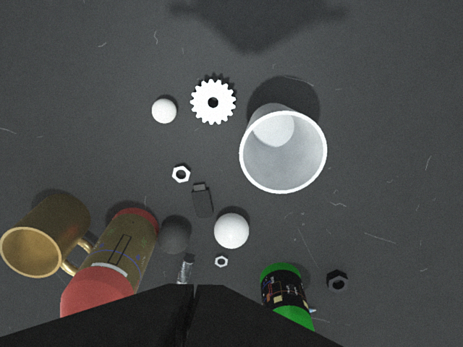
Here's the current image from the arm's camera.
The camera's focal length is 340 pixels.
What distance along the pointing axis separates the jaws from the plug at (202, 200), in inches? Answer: About 12.0in.
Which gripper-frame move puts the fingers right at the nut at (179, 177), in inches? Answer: Left: 2.0in, then up: 0.5in, then forward: 11.8in.
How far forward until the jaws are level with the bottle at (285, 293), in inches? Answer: About 11.3in.
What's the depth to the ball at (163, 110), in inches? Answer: About 13.9in.
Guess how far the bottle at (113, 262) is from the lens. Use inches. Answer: About 12.9in.
